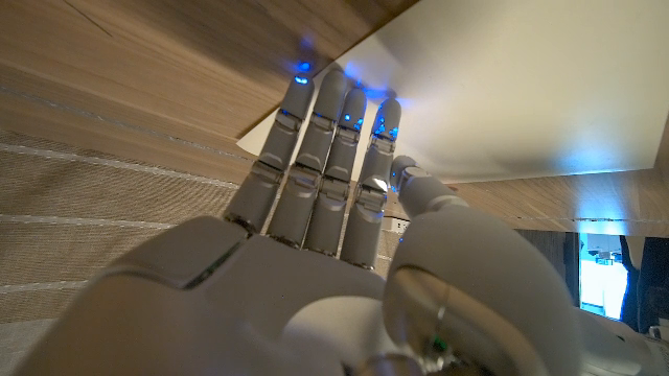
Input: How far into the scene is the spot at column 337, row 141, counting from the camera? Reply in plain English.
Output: The camera is separated from the spot at column 337, row 141 by 117 millimeters.
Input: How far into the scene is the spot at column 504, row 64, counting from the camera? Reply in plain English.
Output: The camera is separated from the spot at column 504, row 64 by 109 millimeters.
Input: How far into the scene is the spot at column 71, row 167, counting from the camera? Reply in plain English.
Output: The camera is separated from the spot at column 71, row 167 by 425 millimeters.
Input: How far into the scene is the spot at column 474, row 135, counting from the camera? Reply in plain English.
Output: The camera is separated from the spot at column 474, row 135 by 178 millimeters.
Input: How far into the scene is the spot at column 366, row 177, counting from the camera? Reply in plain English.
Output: The camera is separated from the spot at column 366, row 177 by 114 millimeters.
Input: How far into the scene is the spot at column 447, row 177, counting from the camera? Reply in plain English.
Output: The camera is separated from the spot at column 447, row 177 by 285 millimeters.
